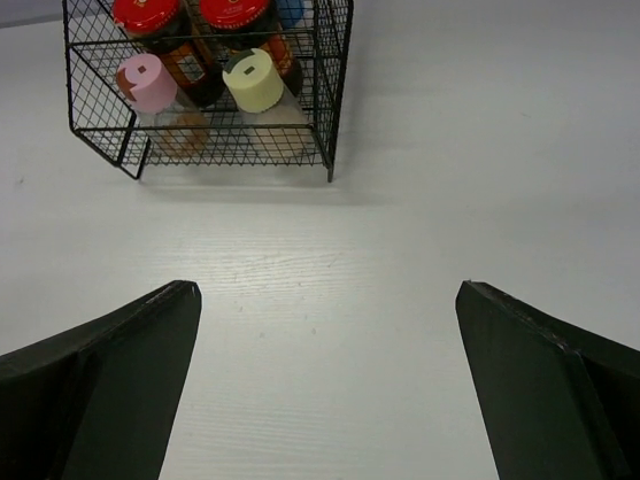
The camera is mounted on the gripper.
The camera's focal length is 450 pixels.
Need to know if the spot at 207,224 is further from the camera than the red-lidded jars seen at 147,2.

Yes.

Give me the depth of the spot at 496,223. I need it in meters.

0.446 meters.

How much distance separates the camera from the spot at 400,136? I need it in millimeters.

502 millimeters.

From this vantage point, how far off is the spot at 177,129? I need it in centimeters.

46.3 centimeters.

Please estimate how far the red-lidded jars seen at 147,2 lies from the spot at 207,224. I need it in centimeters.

22.9 centimeters.

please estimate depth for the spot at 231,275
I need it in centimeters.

48.6 centimeters.

